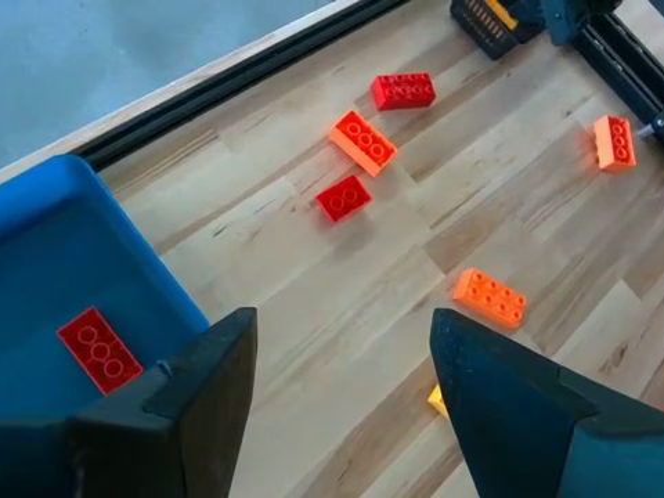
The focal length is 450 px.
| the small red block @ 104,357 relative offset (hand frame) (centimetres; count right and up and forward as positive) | [-16.7, -13.4, 19.2] |
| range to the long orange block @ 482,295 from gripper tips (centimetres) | 35.7 |
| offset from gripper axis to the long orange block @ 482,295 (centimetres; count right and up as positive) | [15.3, -13.0] |
